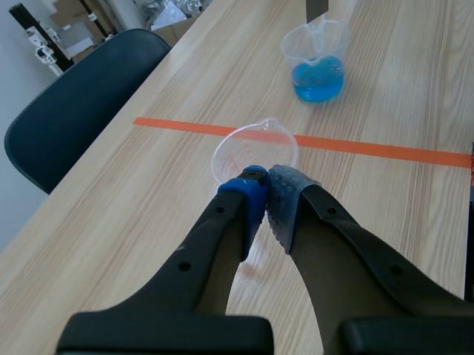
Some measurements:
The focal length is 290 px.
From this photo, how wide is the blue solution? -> ~7.2 cm.
